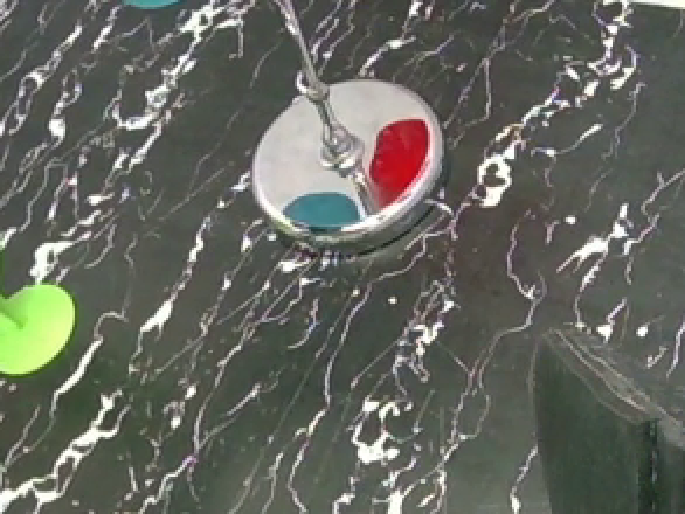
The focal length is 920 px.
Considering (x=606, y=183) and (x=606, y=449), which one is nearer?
(x=606, y=449)

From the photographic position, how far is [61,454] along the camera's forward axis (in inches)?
24.05

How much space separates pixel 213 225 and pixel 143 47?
0.226 meters

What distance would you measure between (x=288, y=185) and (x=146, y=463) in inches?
8.37

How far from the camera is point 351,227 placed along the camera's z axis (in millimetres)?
619

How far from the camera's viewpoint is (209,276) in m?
0.656

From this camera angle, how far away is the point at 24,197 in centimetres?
75.4

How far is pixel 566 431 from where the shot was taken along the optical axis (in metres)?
0.134

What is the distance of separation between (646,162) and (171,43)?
423 mm

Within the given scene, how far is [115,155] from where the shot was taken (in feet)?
2.462

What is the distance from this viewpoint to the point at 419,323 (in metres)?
0.588

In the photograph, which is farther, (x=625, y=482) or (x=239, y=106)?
(x=239, y=106)

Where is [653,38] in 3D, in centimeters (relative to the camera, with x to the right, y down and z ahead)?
(22.0, -15.5, 65.7)

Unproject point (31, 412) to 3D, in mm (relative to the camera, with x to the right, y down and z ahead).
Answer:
(-218, 109, 637)

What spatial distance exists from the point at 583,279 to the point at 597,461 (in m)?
0.467

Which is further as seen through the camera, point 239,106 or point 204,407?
point 239,106

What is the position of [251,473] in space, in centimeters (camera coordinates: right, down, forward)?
(-5.6, 13.3, 56.5)

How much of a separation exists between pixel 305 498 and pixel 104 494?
0.448 ft

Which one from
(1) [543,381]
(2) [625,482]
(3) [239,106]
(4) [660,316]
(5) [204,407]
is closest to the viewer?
(2) [625,482]

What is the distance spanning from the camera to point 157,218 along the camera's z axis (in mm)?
699

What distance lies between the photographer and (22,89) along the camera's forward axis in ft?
2.731

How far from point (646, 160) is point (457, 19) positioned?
0.201 metres

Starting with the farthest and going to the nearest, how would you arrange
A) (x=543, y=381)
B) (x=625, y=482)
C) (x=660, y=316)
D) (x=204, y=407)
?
1. (x=204, y=407)
2. (x=660, y=316)
3. (x=543, y=381)
4. (x=625, y=482)
